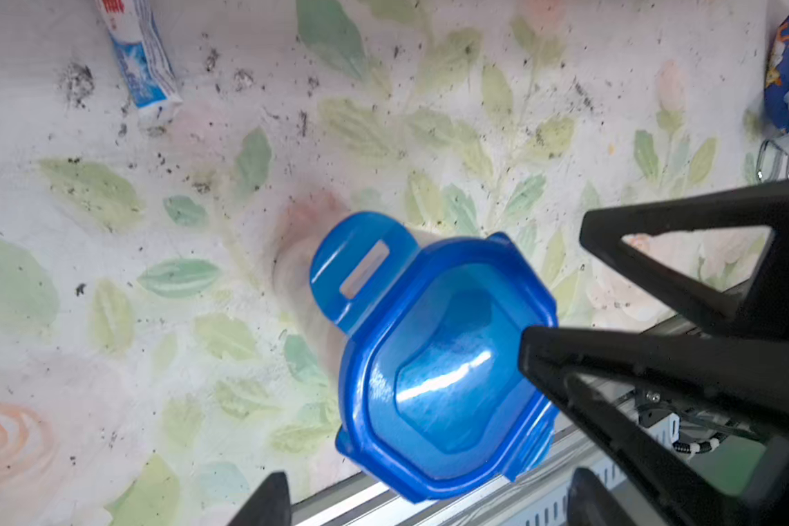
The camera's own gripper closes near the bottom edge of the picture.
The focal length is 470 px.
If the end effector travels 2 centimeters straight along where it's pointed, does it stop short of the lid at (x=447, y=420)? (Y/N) Y
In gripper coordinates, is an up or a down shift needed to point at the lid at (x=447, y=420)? down
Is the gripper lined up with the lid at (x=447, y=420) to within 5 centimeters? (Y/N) Y
